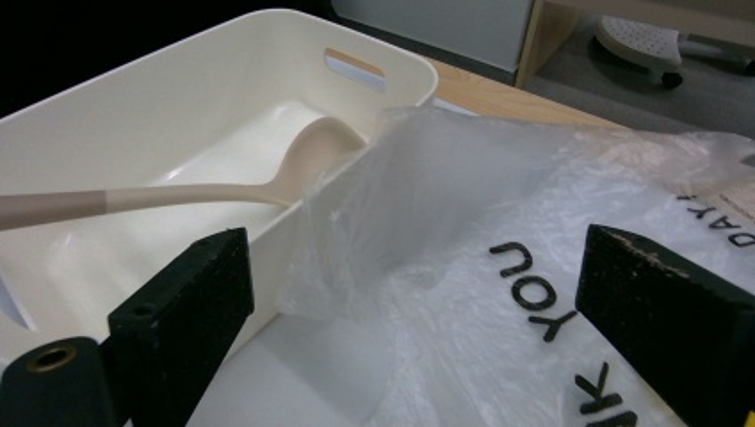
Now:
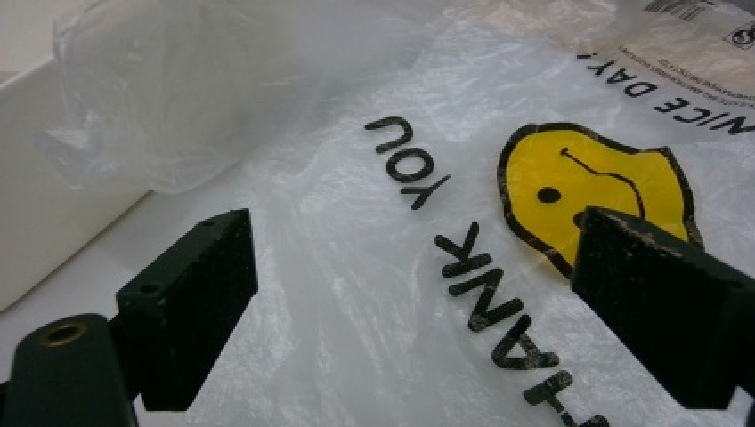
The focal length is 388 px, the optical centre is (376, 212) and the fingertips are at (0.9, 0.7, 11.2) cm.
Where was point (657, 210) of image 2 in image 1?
out of view
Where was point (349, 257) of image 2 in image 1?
[492, 382]
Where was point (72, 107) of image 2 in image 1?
[301, 245]
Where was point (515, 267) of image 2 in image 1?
[647, 414]
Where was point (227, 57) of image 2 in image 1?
[394, 194]
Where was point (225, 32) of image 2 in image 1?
[399, 176]
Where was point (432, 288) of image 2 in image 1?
[571, 424]
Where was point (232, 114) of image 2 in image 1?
[385, 237]
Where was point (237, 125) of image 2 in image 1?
[387, 246]
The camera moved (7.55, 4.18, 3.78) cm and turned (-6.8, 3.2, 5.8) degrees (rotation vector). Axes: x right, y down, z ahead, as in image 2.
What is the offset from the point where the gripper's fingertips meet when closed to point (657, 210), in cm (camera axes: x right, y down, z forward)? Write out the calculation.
Match in image 1: out of view, so can't triangulate
Depth by eye ~ 19.1 cm
Right of the camera ~ 14.0 cm
Down from the camera ~ -0.1 cm
From the fingertips = (right, down, depth) - fingertips = (14.0, -0.1, 19.1) - (0.9, 0.7, 11.2) = (13.1, -0.8, 7.9) cm
Between the fingers? no
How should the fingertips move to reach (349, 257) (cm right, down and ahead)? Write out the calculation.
Match in image 1: (492, 382)
Lens distortion: small
Corrected for the turn = (492, 382) rotated by (6.8, -3.2, -5.8) degrees = (478, 317)
Disparity in x = 478 - 349 = 129 px
Pixels from centre = 478 - 376 = 102 px
Depth = (focal length * move right - pixels from centre * move ahead) / disparity = (388 * 7.55 - 102 * 3.78) / 129 = (2929.4 - 385.56) / 129 = 2543.84 / 129 = 19.7 cm
Right of the camera = (x - centre x) * depth / focal length = (349 - 376) * 19.7 / 388 = -1.4 cm
Down from the camera = (y - centre y) * depth / focal length = (257 - 212) * 19.7 / 388 = 2.3 cm
From the fingertips = (right, down, depth) - fingertips = (-1.4, 2.3, 19.7) - (0.9, 0.7, 11.2) = (-2.3, 1.6, 8.5) cm
Between the fingers? no
